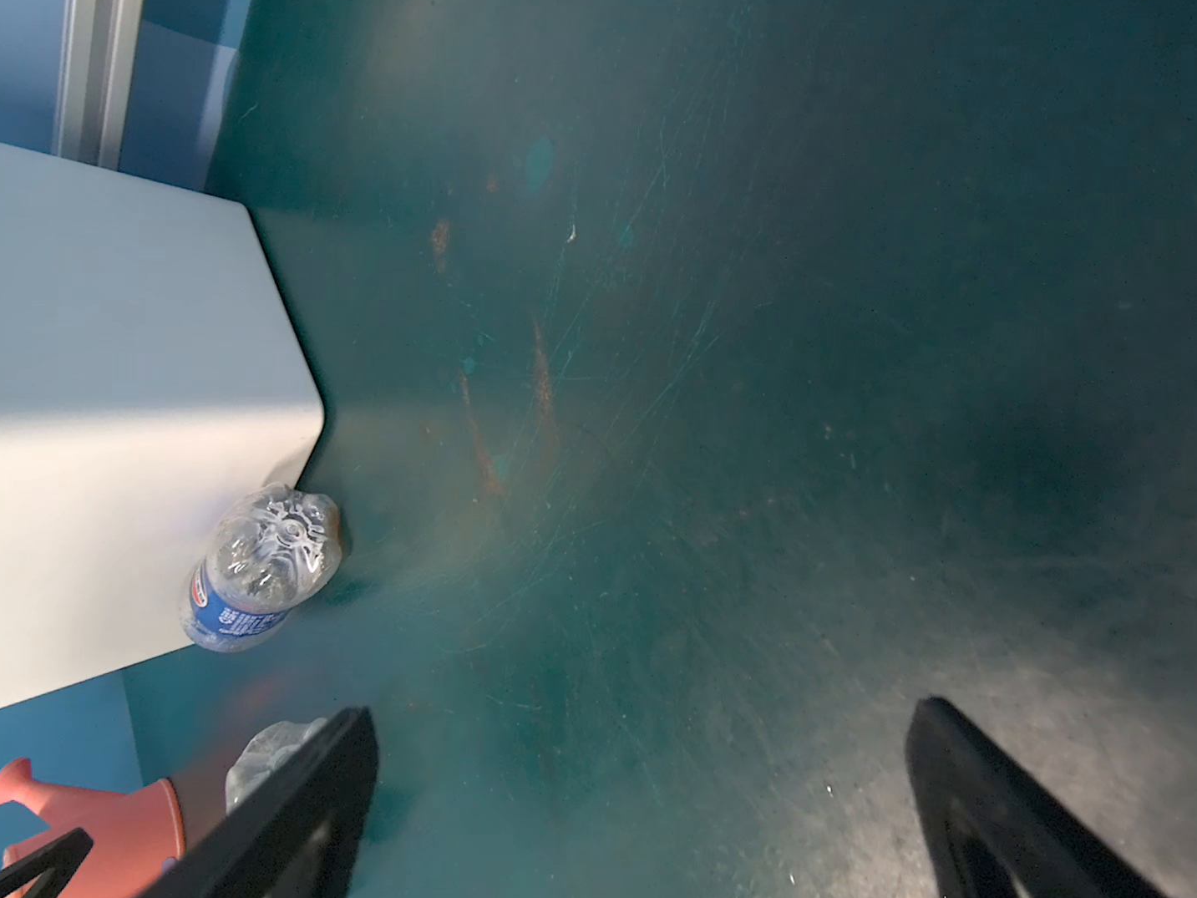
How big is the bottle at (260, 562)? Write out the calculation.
Actual size ≈ 11.4 cm
Endpoints: (186, 633), (329, 498)
Size in pixels = √((329 - 186)² + (633 - 498)²) = 197 px
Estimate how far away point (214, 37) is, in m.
0.41
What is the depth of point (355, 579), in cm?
32.3
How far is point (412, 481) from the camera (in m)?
0.28
